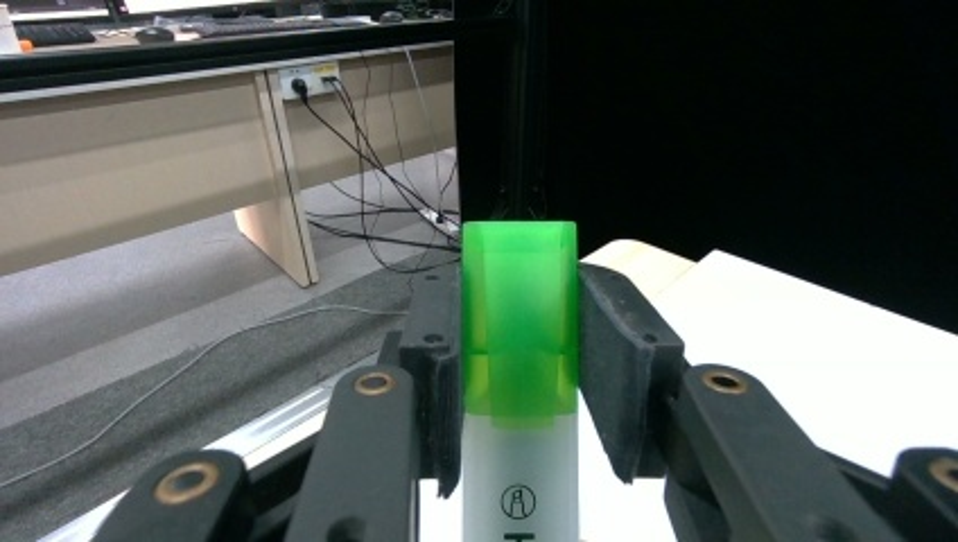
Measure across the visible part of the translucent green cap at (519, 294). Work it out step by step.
Real span ≈ 3.8 cm
Edges: (519, 222), (519, 423)
Span in the image = 423 - 222 = 201 px
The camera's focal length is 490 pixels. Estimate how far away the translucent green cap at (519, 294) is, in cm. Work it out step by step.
Depth = focal length * real span / span in the image = 490 * 3.8 / 201 = 9.3 cm
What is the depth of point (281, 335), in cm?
148.1
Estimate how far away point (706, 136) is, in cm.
92.3
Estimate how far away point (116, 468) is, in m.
1.096
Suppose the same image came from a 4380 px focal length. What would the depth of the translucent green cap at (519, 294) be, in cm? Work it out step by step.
Depth = focal length * real span / span in the image = 4380 * 3.8 / 201 = 82.8 cm
